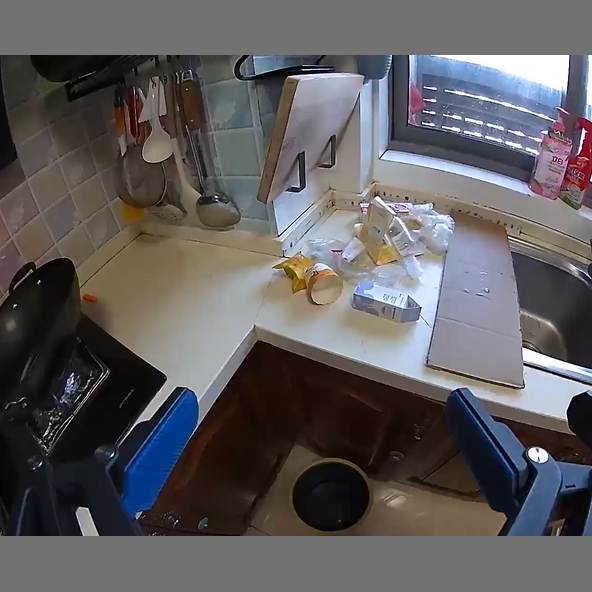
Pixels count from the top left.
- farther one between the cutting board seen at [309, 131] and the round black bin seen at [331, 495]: the round black bin
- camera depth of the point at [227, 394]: 0.505m
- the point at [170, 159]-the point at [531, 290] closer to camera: the point at [170, 159]
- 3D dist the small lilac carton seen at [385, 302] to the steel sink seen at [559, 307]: 0.603m
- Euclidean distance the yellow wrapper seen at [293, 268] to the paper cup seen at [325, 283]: 0.073m
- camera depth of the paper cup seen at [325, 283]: 0.490m
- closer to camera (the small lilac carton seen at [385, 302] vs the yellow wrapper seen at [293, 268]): the small lilac carton
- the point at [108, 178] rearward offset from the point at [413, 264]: 0.136m
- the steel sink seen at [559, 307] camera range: 0.581m
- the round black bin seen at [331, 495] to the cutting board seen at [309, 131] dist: 1.053m
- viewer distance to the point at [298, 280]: 0.527m
